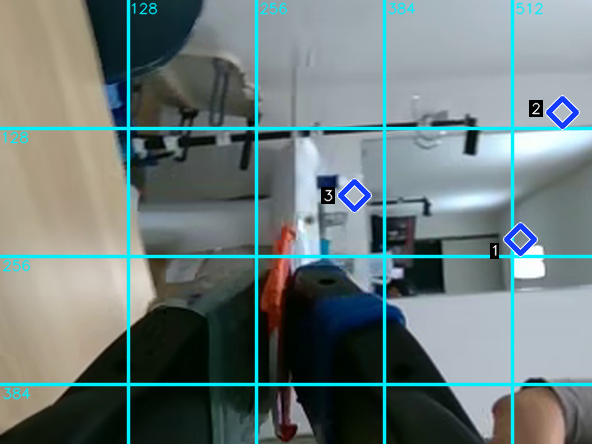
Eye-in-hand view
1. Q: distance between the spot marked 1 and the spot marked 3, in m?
0.78 meters
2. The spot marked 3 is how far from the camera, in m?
2.61 meters
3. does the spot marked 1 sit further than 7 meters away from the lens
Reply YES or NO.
NO
